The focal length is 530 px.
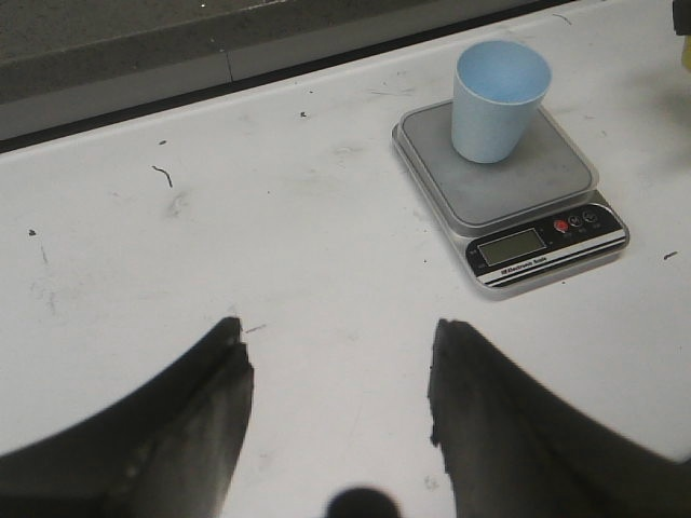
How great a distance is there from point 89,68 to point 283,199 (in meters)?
0.217

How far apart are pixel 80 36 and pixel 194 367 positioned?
490mm

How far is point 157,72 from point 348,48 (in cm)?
21.1

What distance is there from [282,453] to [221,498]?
11.65 inches

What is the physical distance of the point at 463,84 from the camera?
41.5 centimetres

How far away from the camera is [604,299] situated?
1.443ft

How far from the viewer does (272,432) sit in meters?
0.383

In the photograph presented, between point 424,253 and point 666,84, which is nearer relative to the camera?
point 424,253

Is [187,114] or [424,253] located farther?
[187,114]

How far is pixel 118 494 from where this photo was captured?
61 mm

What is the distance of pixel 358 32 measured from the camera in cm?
59.2

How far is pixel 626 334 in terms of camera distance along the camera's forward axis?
422 mm

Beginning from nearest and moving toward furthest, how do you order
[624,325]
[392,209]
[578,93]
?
[624,325] < [392,209] < [578,93]

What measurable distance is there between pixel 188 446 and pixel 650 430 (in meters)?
0.398

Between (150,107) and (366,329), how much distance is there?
1.125ft

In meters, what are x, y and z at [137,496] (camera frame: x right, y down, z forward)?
(-0.026, 0.032, 0.066)

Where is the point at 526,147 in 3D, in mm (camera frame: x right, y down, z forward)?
(165, -80, 487)

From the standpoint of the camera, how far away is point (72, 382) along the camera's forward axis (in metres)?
0.404

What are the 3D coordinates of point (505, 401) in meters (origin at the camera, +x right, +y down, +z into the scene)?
(0.026, 0.027, 0.086)

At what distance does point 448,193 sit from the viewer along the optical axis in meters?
0.459

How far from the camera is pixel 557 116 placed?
0.563 metres

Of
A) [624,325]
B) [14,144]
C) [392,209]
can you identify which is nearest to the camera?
[624,325]

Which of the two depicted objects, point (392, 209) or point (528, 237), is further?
point (392, 209)
